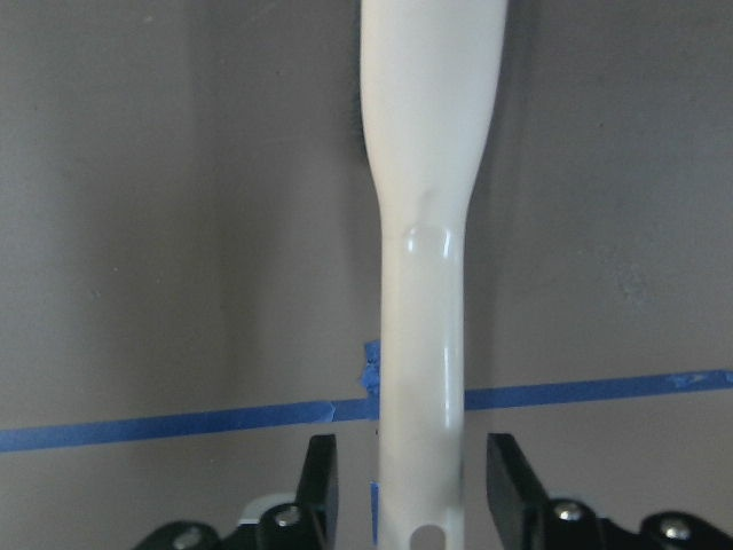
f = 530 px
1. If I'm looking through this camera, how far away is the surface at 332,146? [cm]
22.6 cm
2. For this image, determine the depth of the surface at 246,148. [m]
0.222 m
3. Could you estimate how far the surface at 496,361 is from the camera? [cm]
25.6 cm
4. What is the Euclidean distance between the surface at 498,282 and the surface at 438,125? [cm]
8.8 cm
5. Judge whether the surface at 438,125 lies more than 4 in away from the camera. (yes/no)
Yes
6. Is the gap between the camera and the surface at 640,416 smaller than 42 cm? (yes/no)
Yes
